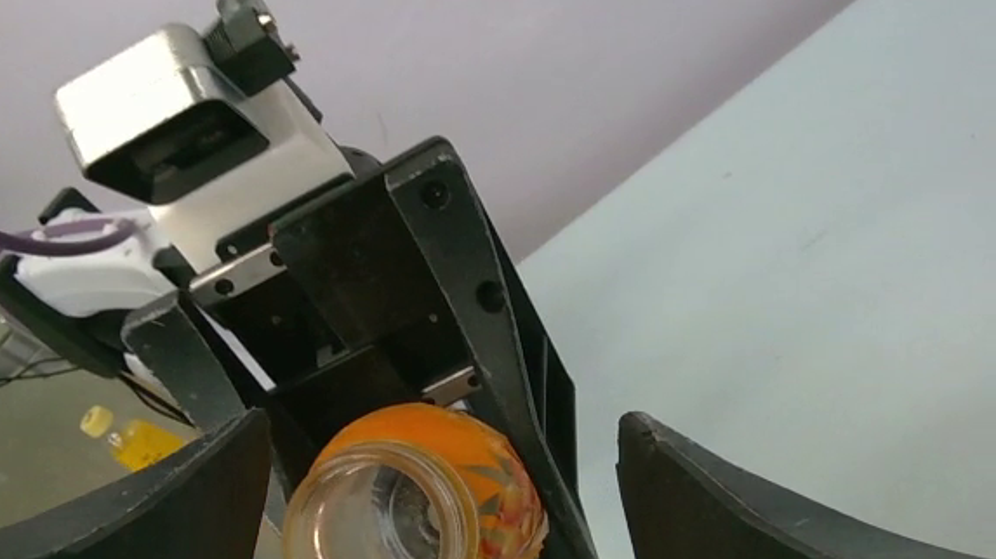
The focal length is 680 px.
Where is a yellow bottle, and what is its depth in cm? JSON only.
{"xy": [139, 445], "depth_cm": 72.8}
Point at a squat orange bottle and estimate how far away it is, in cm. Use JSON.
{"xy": [414, 519], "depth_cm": 16.7}
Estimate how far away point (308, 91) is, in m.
0.69
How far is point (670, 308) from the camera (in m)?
0.64
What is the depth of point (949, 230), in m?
0.52
